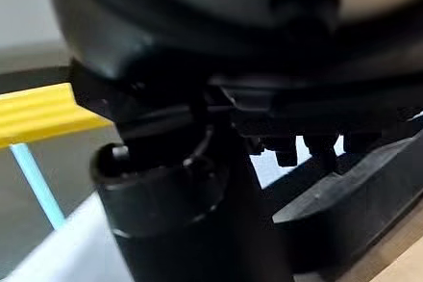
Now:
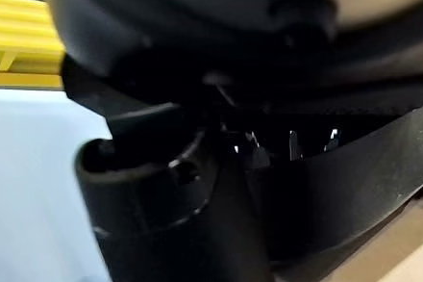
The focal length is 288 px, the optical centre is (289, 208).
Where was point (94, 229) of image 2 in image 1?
on the gripper
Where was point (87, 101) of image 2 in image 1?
on the gripper
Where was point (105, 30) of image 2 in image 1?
on the gripper
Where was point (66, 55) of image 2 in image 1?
on the gripper
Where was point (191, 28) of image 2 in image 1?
on the gripper
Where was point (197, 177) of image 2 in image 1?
on the gripper
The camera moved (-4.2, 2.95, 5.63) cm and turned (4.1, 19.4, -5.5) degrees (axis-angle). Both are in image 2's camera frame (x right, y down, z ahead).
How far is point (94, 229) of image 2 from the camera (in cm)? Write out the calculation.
In image 1: it moves with the camera, so can't triangulate
Estimated depth ≈ 5.7 cm
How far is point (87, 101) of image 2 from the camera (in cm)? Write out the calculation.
In image 1: it moves with the camera, so can't triangulate
Estimated depth ≈ 5.5 cm
